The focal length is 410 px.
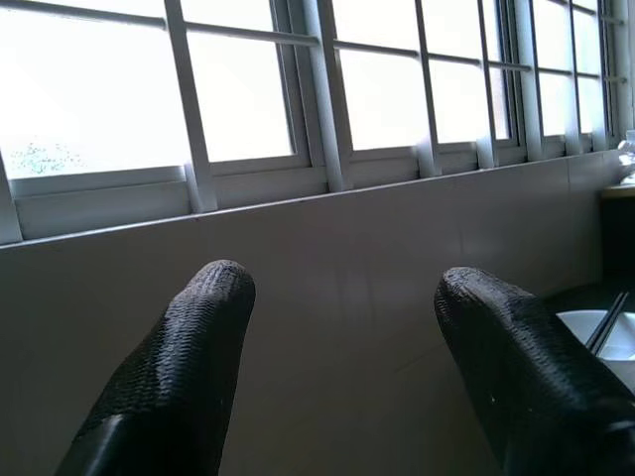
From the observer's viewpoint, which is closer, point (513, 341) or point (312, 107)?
point (513, 341)

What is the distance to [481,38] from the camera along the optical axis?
721 millimetres

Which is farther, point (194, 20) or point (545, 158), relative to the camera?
point (545, 158)

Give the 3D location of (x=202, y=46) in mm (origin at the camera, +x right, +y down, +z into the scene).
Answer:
(-129, -208, 436)

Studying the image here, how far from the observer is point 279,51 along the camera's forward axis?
0.494m

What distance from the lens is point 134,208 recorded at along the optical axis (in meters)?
0.392

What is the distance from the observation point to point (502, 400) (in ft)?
0.234

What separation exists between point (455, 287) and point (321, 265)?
32.9cm

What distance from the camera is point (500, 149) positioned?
0.803 m

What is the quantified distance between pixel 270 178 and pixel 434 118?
11.57 inches

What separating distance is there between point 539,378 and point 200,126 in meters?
0.393

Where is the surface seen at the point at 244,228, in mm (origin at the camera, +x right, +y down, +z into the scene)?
(-71, -9, 370)

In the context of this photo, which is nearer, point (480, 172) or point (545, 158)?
point (480, 172)

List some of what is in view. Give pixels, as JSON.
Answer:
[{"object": "window", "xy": [247, 90]}]

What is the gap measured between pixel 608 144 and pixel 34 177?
1.216m

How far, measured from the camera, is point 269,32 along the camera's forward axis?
1.568 ft

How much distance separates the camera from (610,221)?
0.866m

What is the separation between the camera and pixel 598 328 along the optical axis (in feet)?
1.398
